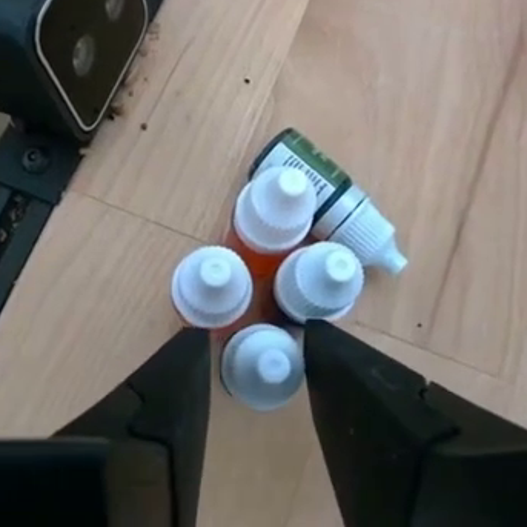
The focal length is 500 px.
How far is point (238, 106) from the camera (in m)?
0.153
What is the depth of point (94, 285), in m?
0.139
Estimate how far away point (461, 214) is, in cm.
14.7
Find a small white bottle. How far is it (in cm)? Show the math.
Position in the image: (263, 355)
Edge pixels: (262, 324), (262, 410)
Apparent size = 410 − 324 = 86 px
Actual size ≈ 1.9 cm
Depth = focal length × actual size / apparent size = 500 × 1.9 / 86 = 11.0 cm
